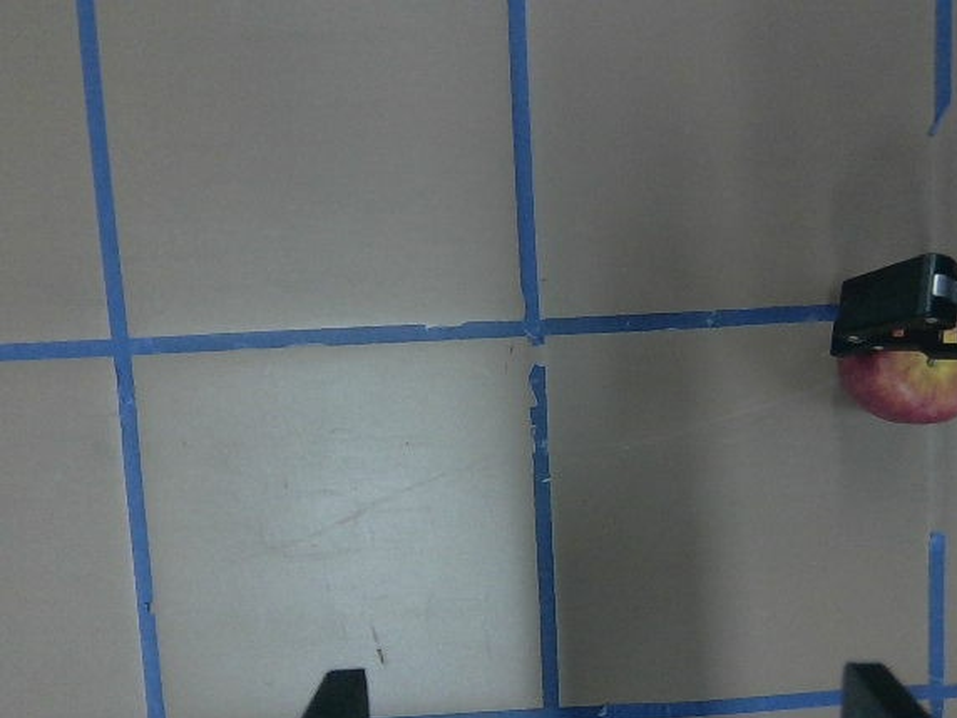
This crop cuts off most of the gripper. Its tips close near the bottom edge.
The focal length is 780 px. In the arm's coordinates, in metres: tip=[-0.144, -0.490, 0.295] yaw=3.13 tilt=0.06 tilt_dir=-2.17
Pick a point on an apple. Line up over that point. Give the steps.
Apple: at (900, 385)
Spot straight below the gripper: (547, 470)
Offset right in the picture ≈ 0.181 m
Offset up in the picture ≈ 0.048 m
Picture right, in the arm's axes = (cos(yaw), sin(yaw)) = (cos(3.13), sin(3.13)) = (-1.000, 0.012)
Picture up, in the arm's axes = (-sin(yaw), cos(yaw)) = (-0.012, -1.000)
Move = offset right · picture right + offset up · picture up = 0.181 · (-1.000, 0.012) + 0.048 · (-0.012, -1.000) = (-0.182, -0.046) m
Target = tip + move = (-0.144, -0.490) + (-0.182, -0.046) = (-0.326, -0.536) m
Length of the move = √((-0.182)² + (-0.046)²) = 0.188 m
Lined up before moving (within 0.02 m)? 0.188 ≥ 0.02, so no
